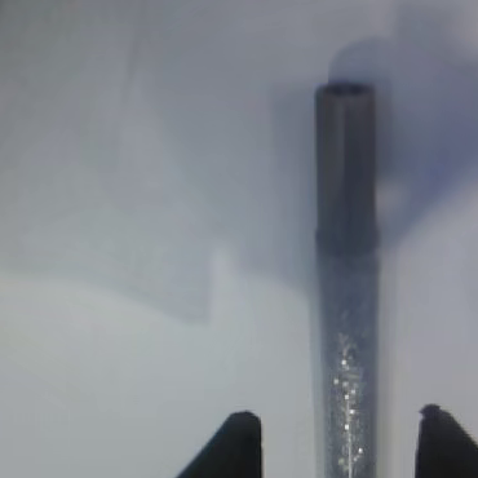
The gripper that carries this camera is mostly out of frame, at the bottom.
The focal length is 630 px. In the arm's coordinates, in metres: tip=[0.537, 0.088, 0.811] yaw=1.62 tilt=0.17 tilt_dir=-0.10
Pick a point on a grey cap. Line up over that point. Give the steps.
Grey cap: pixel (346, 168)
Where the gripper would land: (343, 339)
Error right in the image ≈ 0.000 m
Error up in the image ≈ 0.043 m
Image right, in the arm's axes = (cos(yaw), sin(yaw)) = (cos(1.62), sin(1.62)) = (-0.049, 0.999)
Image up, in the arm's axes = (-sin(yaw), cos(yaw)) = (-0.999, -0.049)
Move = error right × image right + error up × image up = 0.000 × (-0.049, 0.999) + 0.043 × (-0.999, -0.049) = (-0.043, -0.002) m
Target = tip + move = (0.537, 0.088) + (-0.043, -0.002) = (0.494, 0.086) m
Length of the move = √((-0.043)² + (-0.002)²) = 0.043 m
Lined up before the move (within 0.02 m)? 0.043 ≥ 0.02, so no
